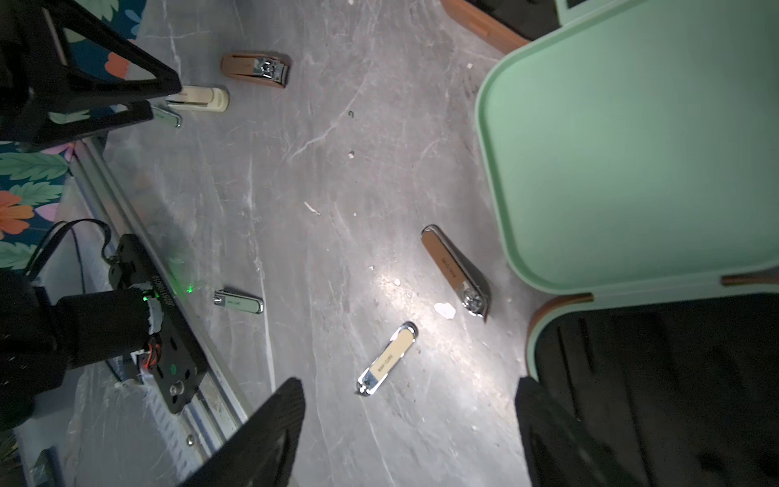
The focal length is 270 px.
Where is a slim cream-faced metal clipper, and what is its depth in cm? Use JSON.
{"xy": [387, 359], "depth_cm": 18.0}
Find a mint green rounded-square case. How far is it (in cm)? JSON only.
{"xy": [632, 148], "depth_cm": 12.8}
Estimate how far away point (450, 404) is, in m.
0.166
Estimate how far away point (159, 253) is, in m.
0.314
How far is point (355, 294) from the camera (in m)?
0.196
